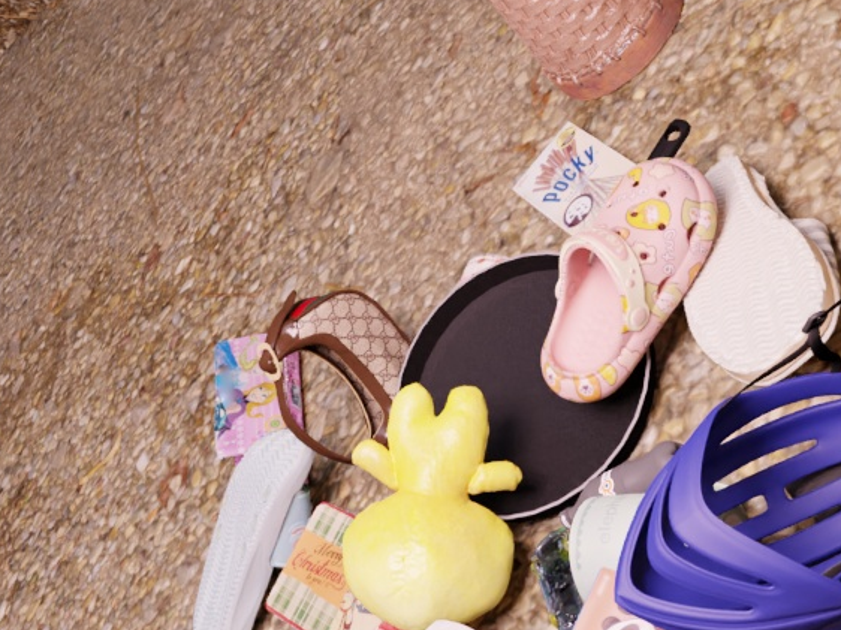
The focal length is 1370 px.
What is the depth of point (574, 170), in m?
1.21
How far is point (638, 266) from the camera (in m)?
0.97
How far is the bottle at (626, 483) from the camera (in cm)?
100.8
